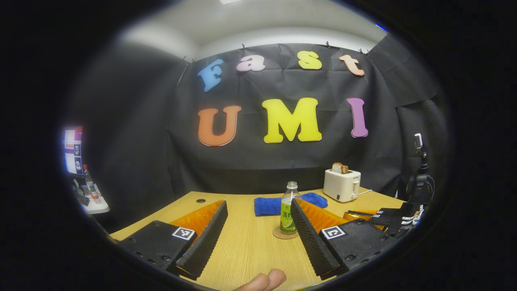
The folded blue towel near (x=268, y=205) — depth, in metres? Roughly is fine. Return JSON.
{"answer_m": 0.51}

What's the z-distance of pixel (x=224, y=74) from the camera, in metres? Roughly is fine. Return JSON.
{"answer_m": 0.81}

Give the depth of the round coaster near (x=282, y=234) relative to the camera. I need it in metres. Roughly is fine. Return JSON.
{"answer_m": 0.29}

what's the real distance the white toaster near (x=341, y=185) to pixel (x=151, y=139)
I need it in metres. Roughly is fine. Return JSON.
{"answer_m": 1.11}

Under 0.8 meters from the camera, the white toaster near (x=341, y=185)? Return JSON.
{"answer": true}

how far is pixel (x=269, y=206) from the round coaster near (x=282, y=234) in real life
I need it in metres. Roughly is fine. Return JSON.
{"answer_m": 0.22}

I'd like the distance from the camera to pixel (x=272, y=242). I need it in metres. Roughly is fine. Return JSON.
{"answer_m": 0.26}

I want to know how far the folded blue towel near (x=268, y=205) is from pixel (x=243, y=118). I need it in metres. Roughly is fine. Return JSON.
{"answer_m": 0.55}

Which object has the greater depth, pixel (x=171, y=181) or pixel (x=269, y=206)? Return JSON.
{"answer": "pixel (x=171, y=181)"}

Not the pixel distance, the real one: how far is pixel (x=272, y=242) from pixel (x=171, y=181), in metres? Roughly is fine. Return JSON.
{"answer_m": 0.79}

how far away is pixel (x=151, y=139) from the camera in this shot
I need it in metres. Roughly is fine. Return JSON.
{"answer_m": 0.63}

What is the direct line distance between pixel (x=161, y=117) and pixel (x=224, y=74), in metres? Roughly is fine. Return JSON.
{"answer_m": 0.59}

